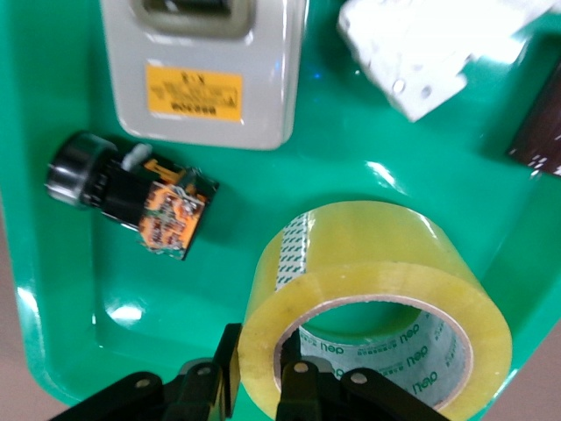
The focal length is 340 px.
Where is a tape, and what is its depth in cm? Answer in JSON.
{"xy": [429, 329], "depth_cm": 17.5}
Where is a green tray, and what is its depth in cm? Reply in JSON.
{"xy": [110, 310], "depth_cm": 21.7}
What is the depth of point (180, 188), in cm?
14.8
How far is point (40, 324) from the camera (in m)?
0.184
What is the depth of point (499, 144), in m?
0.152
